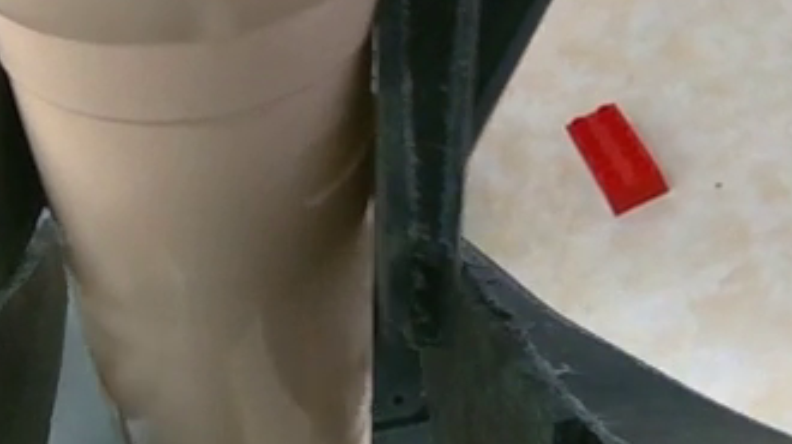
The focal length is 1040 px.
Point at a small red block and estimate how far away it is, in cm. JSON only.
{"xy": [632, 183], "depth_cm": 55.5}
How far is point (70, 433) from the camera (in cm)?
63.5
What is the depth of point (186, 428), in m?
0.12
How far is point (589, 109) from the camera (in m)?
0.63
